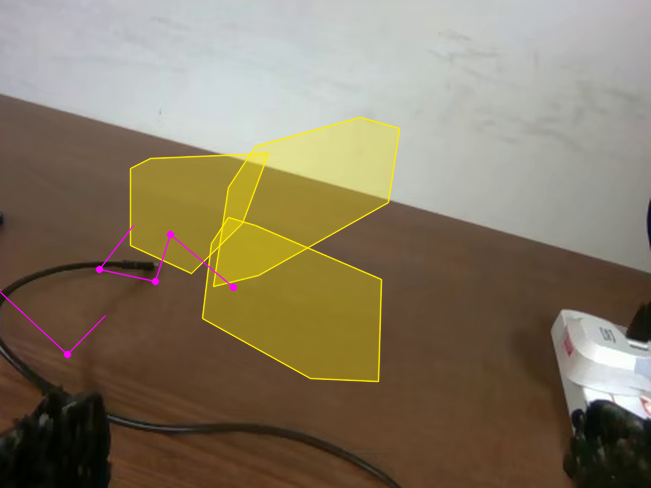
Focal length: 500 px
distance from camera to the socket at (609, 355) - 332 mm
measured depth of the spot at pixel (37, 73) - 667 mm
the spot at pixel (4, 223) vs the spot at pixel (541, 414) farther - the spot at pixel (4, 223)
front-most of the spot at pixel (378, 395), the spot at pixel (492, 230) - the spot at pixel (378, 395)
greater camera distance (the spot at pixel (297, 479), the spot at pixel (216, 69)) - the spot at pixel (216, 69)
